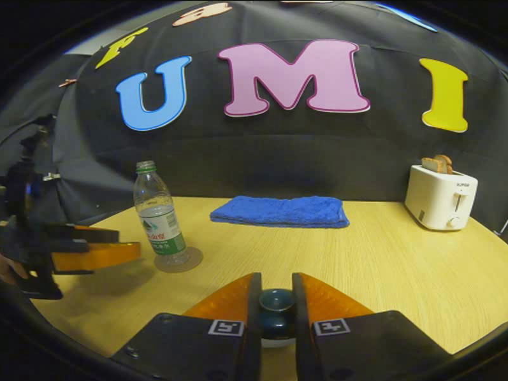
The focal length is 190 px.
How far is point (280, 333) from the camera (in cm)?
8.9
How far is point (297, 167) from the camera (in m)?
0.529
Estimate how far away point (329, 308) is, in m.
0.088
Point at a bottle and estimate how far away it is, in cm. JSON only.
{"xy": [150, 192], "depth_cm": 25.3}
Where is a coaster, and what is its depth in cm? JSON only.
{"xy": [195, 255], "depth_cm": 34.4}
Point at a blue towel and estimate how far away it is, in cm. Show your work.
Position in the image: (315, 211)
Edges: (213, 211), (343, 212)
Size in pixels = √((343 - 213)² + (212 - 211)²) = 130 px
Real size ≈ 33.9 cm
Distance from the camera = focal length × real size / size in pixels = 190 × 33.9 / 130 = 49.5 cm
